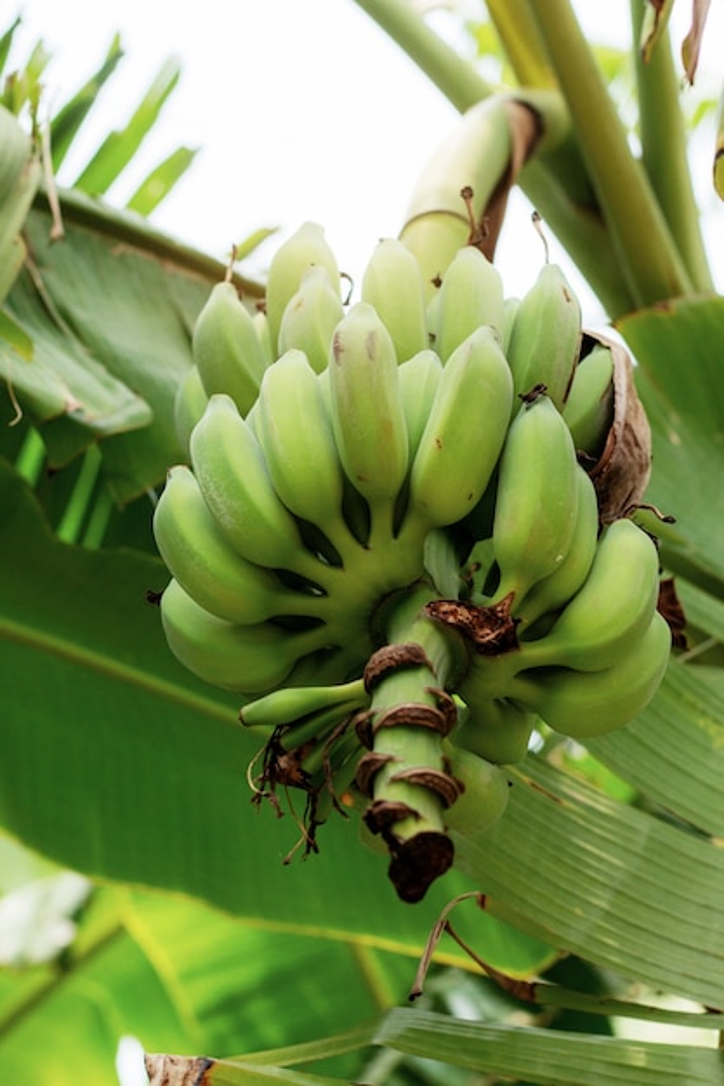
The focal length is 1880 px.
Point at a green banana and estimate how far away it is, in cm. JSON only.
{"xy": [368, 410], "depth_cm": 93.8}
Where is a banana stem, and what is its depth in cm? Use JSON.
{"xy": [410, 743], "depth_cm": 84.0}
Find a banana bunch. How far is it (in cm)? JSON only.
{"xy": [403, 540], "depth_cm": 96.1}
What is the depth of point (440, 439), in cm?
93.8
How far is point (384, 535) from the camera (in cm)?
96.2
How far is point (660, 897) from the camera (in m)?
1.159
